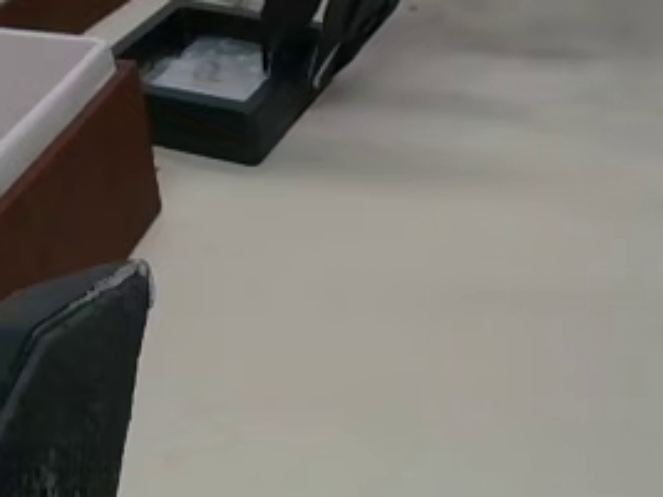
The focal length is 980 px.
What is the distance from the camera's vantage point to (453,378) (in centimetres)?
24.2

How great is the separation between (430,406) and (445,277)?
48 mm

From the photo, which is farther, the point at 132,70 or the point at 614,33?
the point at 614,33

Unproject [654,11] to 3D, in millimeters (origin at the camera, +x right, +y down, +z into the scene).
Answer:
(135, -99, 395)

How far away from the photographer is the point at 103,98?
25.8cm

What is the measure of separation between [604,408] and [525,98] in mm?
147

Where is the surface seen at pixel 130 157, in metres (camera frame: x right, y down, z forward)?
(-0.056, -0.026, 0.277)

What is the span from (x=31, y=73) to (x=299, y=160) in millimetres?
89

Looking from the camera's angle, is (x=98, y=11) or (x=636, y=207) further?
(x=98, y=11)

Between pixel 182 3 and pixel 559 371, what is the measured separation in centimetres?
21.3

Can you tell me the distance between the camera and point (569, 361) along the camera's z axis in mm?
244

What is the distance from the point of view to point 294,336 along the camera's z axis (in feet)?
0.844

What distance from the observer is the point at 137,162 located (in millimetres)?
281

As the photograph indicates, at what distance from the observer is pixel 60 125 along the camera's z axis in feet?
0.804

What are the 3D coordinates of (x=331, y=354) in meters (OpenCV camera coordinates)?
(0.000, 0.027, 0.251)

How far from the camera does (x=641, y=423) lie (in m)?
0.227

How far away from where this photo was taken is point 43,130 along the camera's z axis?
0.238 meters

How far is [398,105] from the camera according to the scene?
34.5 cm

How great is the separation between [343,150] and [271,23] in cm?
4.9

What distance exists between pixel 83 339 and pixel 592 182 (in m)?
0.244
